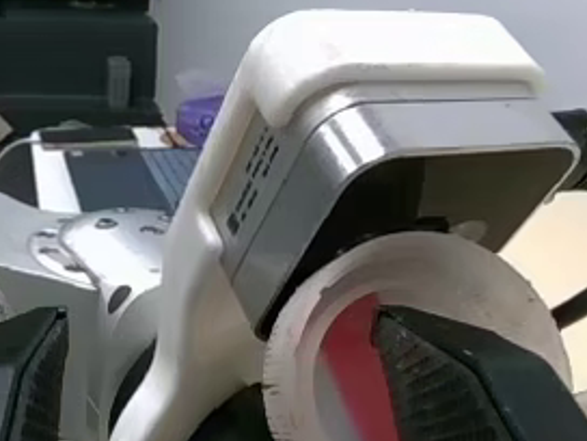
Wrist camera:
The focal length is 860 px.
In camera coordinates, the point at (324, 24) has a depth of 12.2 cm.
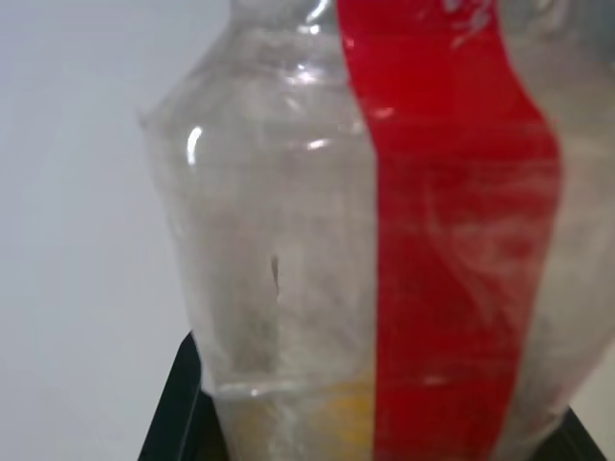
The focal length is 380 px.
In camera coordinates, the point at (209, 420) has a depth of 6.5 cm.
